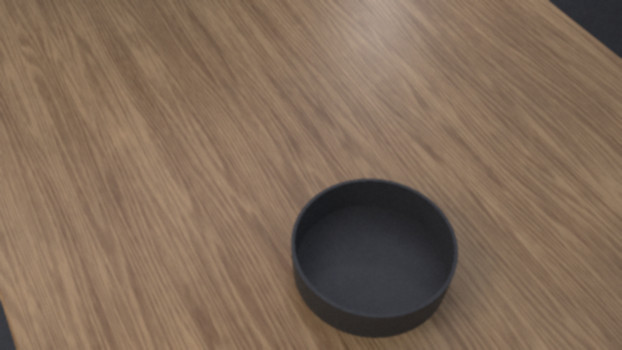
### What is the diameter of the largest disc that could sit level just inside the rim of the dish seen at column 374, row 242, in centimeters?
10

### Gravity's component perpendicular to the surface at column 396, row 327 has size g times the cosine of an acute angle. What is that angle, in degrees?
87

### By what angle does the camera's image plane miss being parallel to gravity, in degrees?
50

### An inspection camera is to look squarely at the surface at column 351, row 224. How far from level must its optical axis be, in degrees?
90

